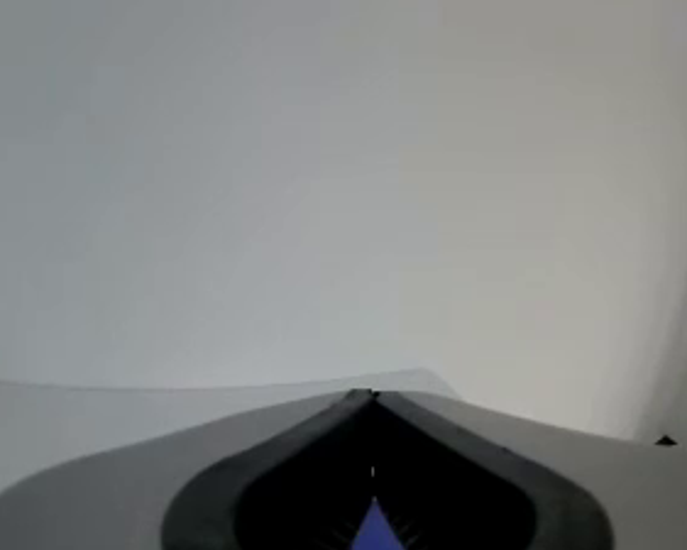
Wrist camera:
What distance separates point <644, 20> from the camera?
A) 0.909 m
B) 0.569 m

B) 0.569 m

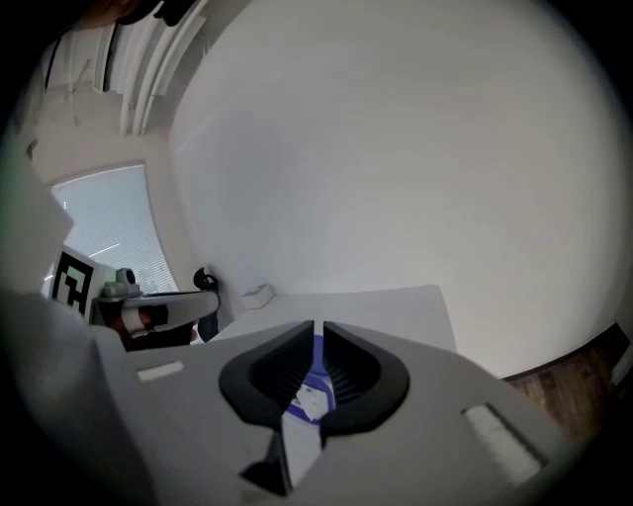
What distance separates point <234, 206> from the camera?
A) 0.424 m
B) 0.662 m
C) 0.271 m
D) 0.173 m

B) 0.662 m

